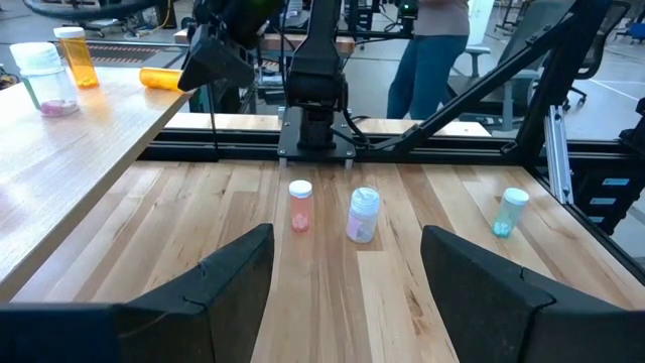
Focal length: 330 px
1. If the arm on the image's left takes whichever of the two is further left, which does it take, the orange bottle at (71, 34) or the pink medicine bottle at (300, 188)?
the orange bottle
2. Nudging the orange bottle at (71, 34) so it sits further from the image's vertical centre line means moving it which way, left or right?
left
3. Suppose the white cap at (516, 196) is pushed on its left side, camera view. Does it slide toward the pink medicine bottle at (300, 188)?
no
4. If x were measured rightward from the left edge, which of the white cap at (516, 196) and the image centre would have the higher x, the object or the centre?
the object
